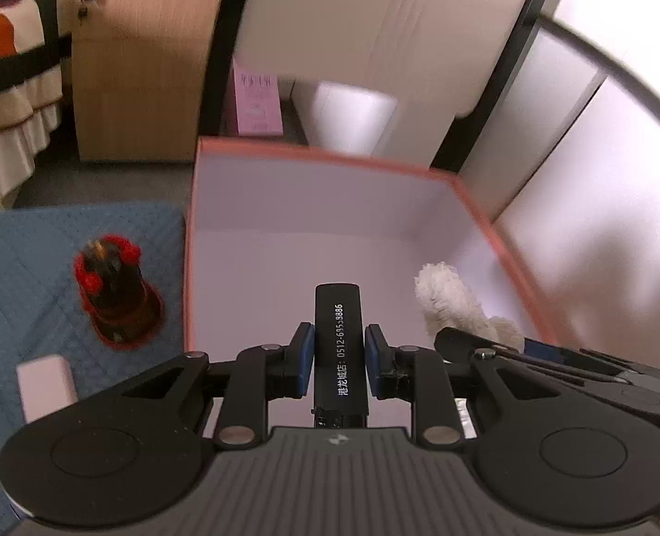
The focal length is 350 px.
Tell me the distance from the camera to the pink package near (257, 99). Roughly 1.050 meters.
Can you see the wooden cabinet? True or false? True.
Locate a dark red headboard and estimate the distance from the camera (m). Not in the image.
